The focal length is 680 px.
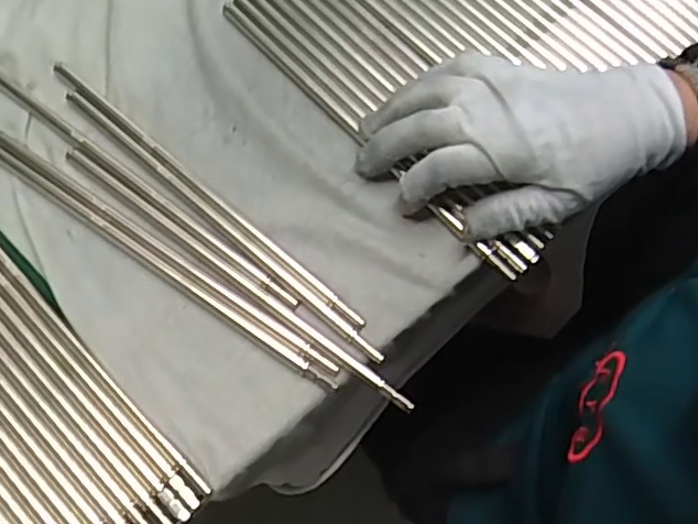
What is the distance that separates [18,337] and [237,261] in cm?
12.0

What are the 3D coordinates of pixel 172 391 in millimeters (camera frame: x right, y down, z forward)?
(-90, 66, 346)

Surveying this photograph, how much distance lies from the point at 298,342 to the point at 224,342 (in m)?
0.040

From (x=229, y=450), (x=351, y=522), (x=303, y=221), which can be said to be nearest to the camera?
(x=229, y=450)

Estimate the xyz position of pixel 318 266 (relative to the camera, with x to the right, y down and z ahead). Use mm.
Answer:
(-16, 3, 365)

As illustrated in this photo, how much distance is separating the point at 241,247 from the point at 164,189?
0.056m

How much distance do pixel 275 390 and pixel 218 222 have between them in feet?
0.316

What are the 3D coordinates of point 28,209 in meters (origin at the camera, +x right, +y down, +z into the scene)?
(-0.178, -0.029, 0.376)

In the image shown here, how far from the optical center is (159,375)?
349 millimetres

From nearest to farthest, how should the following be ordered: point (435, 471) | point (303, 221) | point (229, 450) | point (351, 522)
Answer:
point (229, 450) → point (303, 221) → point (435, 471) → point (351, 522)

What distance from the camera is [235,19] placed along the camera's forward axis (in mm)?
412

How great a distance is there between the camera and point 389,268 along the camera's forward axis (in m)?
0.364

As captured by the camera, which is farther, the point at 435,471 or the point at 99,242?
the point at 435,471

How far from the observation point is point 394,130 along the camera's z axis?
14.10 inches

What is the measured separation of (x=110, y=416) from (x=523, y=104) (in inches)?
10.27

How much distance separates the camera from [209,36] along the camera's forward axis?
0.410 metres

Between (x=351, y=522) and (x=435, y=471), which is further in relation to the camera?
(x=351, y=522)

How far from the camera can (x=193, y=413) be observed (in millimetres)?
341

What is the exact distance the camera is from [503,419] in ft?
1.847

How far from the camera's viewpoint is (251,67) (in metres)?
0.400

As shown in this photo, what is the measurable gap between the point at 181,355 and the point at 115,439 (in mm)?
52

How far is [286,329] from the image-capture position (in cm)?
35.2

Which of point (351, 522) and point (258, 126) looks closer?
point (258, 126)
